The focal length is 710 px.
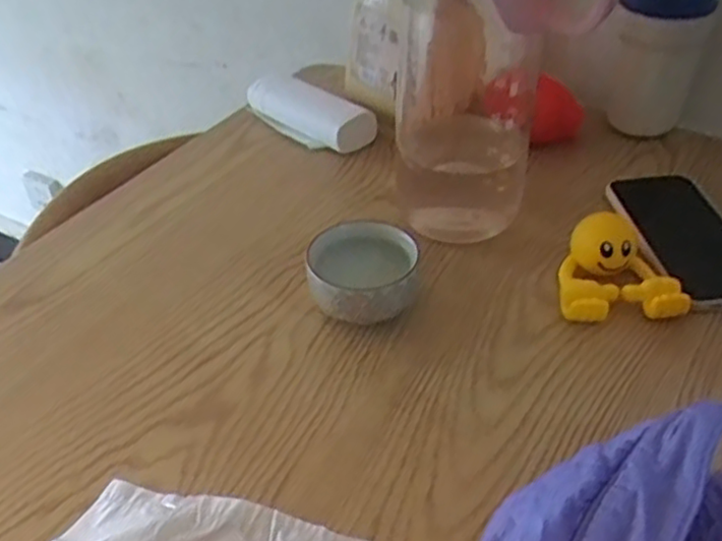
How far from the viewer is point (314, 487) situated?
42.3 centimetres

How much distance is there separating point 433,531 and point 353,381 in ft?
0.387

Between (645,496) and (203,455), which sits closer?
(645,496)

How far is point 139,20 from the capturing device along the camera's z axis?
1046 mm

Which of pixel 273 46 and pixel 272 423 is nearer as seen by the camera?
pixel 272 423

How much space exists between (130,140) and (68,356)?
79.0cm

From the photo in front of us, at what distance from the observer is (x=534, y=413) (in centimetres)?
46.5

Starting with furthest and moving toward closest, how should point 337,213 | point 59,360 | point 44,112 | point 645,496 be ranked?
point 44,112 > point 337,213 > point 59,360 > point 645,496

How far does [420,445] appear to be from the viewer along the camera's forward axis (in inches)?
17.58

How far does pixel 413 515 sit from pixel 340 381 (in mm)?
109

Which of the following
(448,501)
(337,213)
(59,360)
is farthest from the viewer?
(337,213)

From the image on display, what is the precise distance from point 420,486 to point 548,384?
122 millimetres

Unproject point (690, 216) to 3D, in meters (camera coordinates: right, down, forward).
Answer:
(0.305, -0.050, 0.658)

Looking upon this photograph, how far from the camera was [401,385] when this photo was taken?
1.579 feet

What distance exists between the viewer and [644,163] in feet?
2.373

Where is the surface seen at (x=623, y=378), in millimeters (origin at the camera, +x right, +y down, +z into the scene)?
(177, 73, 479)

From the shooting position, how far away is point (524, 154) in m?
0.557

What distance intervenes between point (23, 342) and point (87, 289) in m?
0.063

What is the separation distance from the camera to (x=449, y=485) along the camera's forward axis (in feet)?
1.392

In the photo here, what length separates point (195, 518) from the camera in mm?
392

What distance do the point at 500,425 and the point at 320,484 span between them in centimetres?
12.2

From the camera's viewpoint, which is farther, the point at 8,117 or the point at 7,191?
the point at 7,191

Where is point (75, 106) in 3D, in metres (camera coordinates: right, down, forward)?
(-0.497, -0.286, 1.243)
